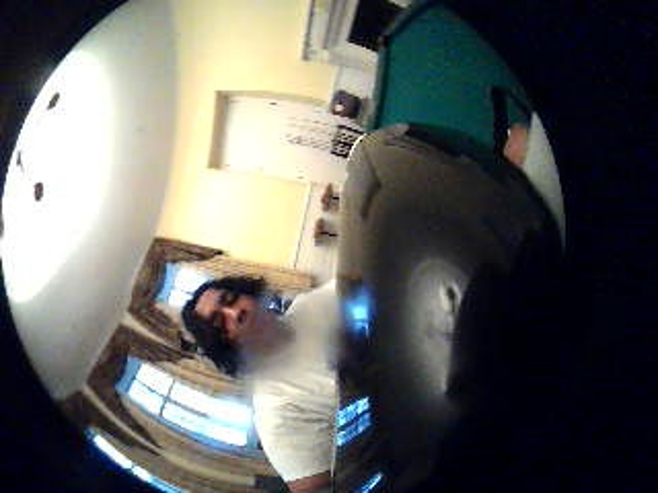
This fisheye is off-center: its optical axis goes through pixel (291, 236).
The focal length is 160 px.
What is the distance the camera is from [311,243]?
2781 mm

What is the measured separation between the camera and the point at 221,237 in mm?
2673

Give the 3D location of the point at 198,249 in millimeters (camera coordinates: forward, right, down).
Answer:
(2426, -1566, 231)

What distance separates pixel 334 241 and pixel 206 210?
2373 mm

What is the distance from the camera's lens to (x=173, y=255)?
228.7cm

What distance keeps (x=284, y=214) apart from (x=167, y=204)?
2.376 m

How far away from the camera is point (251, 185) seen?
8.976 feet

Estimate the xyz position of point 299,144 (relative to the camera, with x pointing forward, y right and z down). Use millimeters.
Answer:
(2670, 131, -1672)

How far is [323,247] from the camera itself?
2.780 m

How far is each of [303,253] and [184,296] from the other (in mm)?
2625

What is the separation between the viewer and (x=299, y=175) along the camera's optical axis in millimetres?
2827

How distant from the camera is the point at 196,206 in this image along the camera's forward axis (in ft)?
8.750

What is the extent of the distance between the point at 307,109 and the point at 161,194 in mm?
3239

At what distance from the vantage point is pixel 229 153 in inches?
109.22

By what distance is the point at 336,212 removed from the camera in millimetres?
2720

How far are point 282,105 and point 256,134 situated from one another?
0.758m

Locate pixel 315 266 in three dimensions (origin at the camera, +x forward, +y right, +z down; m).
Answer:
(2.787, 0.419, 0.538)

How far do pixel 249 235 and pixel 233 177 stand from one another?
110.8 cm
